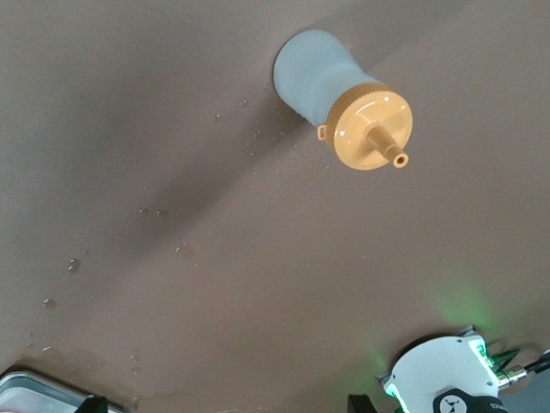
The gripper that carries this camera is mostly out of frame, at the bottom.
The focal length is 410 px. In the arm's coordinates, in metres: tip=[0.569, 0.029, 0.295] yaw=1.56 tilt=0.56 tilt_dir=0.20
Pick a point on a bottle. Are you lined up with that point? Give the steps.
Bottle: pixel (322, 77)
Spot straight below the gripper: (202, 128)
Gap right in the picture: about 0.090 m
Gap up in the picture: about 0.067 m
Picture right, in the arm's axes = (cos(yaw), sin(yaw)) = (cos(1.56), sin(1.56)) = (0.011, 1.000)
Picture up, in the arm's axes = (-sin(yaw), cos(yaw)) = (-1.000, 0.011)
Move = gap right * picture right + gap up * picture up = 0.090 * (0.011, 1.000) + 0.067 * (-1.000, 0.011) = (-0.066, 0.091) m
Goal = tip + move = (0.569, 0.029) + (-0.066, 0.091) = (0.503, 0.120) m
Distance to move = sqrt((-0.066)^2 + 0.091^2) = 0.112 m
Lined up (within 0.02 m)? 0.112 >= 0.02, so no
